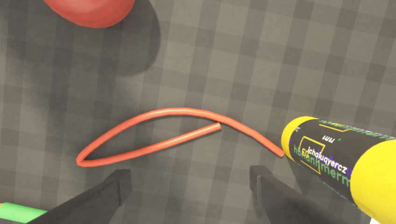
[request] Which is farther from the spot the photo was taken from, the marker at (19, 212) or the bottle at (347, 163)?
[reply] the marker
[request] What is the true 3D distance from the bottle at (347, 163) to the marker at (19, 212)? Report lengths in millimeters.
[reply] about 270 millimeters
[request] How far from the spot at (376, 47) is the spot at (383, 2)? Report lengths in millimeters.
[reply] about 39 millimeters
